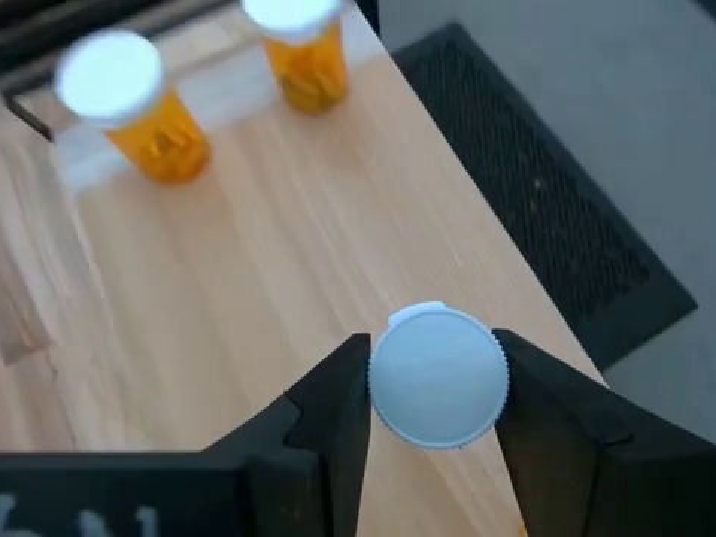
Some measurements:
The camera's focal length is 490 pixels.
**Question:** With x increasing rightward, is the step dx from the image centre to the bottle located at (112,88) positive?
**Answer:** no

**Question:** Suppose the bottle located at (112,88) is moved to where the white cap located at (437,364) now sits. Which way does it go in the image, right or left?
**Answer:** right

